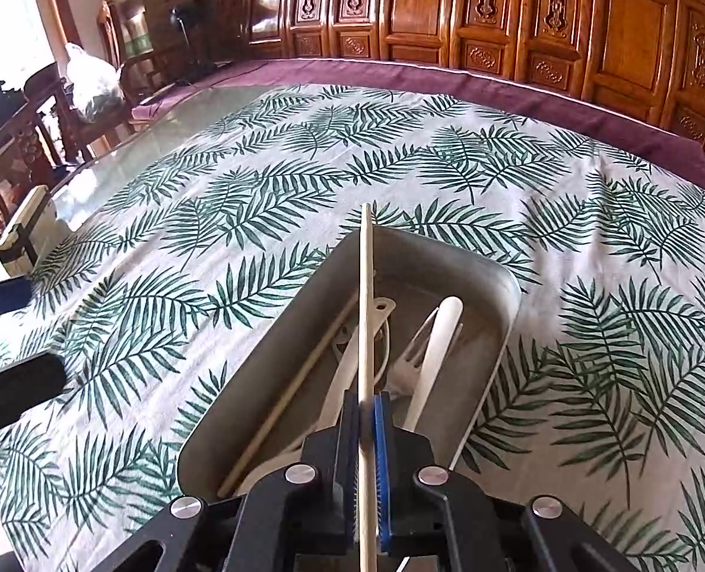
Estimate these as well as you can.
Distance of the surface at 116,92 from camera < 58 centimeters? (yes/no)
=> No
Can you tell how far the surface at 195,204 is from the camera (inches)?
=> 16.1 inches
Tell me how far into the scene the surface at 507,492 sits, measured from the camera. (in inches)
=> 6.8 inches
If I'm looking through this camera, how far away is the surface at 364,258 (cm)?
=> 16.2 centimeters
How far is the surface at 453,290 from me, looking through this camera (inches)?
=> 9.9 inches
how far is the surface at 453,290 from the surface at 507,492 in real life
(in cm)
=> 14.1 centimeters
